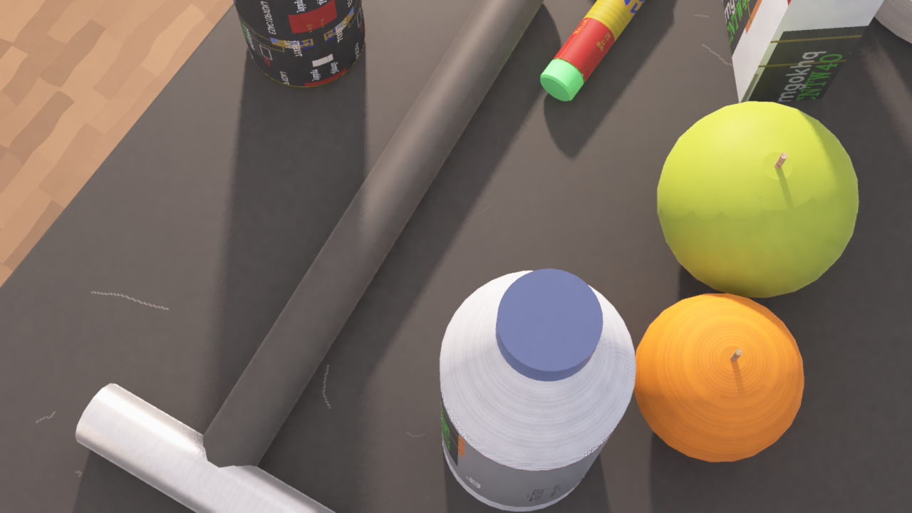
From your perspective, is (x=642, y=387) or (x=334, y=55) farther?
(x=334, y=55)

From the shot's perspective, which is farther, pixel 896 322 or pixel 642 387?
pixel 896 322

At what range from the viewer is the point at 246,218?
0.567 meters

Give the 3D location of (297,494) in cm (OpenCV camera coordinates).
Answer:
(-6.2, 9.3, 51.0)

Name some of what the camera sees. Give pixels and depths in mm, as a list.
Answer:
- bottle [531,387]: 386 mm

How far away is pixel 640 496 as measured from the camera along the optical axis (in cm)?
53.0

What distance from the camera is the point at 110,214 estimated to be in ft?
1.860

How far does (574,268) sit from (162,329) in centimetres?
17.6

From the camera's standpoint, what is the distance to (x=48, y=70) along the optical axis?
147.2cm

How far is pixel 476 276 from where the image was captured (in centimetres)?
55.9

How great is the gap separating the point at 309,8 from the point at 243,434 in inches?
6.66

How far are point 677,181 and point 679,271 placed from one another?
0.193 feet

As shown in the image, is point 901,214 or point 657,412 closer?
point 657,412

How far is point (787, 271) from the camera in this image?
50.5 centimetres

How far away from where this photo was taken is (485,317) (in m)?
0.402

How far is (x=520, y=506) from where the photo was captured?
51.1 cm

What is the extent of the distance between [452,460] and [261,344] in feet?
0.302

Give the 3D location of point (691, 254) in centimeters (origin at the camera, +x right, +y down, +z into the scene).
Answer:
(9.3, -0.1, 51.6)
